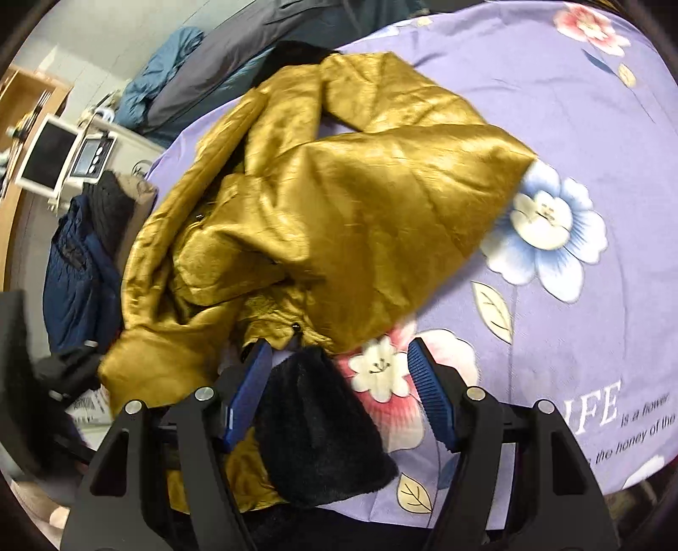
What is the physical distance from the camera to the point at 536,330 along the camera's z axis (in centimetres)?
15.4

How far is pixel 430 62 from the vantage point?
0.261 meters

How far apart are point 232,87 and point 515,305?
1.181 metres

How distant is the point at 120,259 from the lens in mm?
464

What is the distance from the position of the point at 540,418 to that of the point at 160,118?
65.73 inches

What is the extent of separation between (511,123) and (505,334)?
230 mm

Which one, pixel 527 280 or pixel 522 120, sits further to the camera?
pixel 522 120

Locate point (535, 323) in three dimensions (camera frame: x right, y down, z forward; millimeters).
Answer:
(152, 37, 156)

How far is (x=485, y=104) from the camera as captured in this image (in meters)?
0.223

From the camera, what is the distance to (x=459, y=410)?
0.070 metres

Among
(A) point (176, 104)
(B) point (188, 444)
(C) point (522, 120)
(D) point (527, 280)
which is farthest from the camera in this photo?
(A) point (176, 104)

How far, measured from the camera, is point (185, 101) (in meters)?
0.886

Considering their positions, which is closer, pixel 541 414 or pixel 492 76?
pixel 541 414

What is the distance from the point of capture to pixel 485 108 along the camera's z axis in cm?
22.3

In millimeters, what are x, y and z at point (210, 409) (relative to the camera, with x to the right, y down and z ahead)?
(-41, 43, 68)

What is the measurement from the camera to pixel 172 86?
86.7 cm

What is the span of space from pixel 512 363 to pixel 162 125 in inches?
67.22

